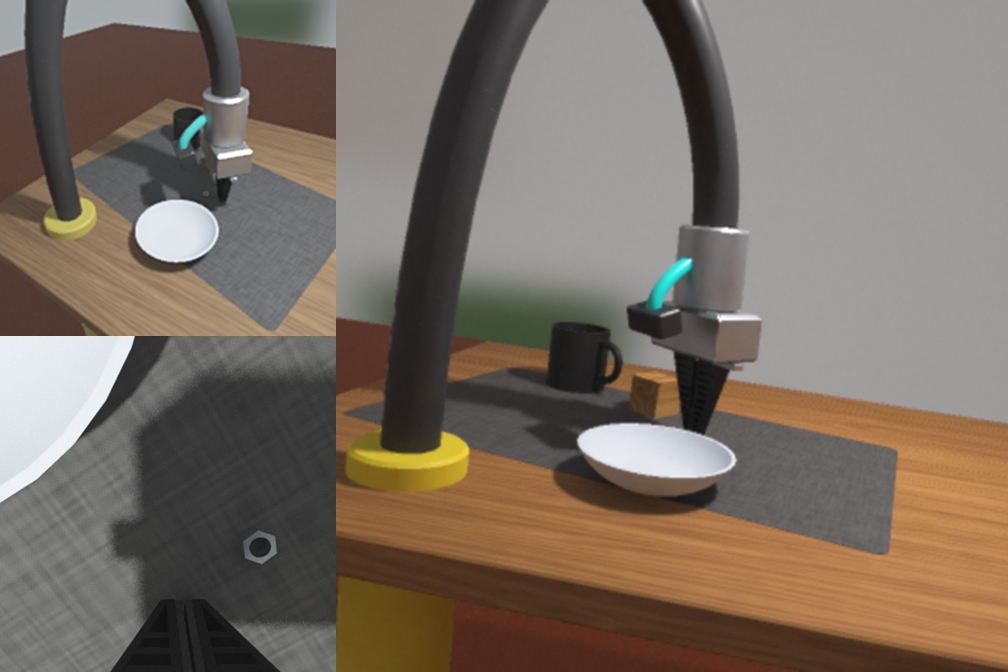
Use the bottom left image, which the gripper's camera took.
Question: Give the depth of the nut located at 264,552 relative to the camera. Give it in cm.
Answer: about 12.2 centimetres

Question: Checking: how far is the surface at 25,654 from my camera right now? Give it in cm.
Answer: about 13.4 centimetres

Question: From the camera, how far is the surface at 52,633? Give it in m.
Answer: about 0.132 metres

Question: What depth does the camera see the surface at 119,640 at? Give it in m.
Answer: about 0.133 metres

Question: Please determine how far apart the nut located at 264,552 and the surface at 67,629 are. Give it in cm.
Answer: about 7.0 centimetres

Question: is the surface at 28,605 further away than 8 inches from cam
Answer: no

